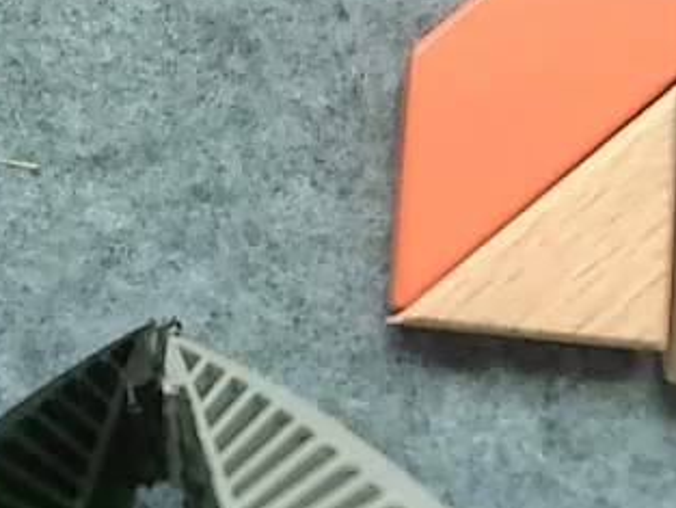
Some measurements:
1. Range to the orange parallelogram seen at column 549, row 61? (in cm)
12.8
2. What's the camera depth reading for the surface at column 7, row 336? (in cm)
13.2
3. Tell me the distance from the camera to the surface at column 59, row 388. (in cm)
11.3
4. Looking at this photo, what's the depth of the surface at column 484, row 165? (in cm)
12.8
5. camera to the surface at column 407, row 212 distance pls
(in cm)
12.9
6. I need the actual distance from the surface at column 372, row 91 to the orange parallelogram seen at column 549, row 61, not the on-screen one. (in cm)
2.4
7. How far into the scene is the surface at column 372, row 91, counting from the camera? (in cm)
13.7
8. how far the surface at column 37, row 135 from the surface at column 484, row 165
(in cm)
6.2
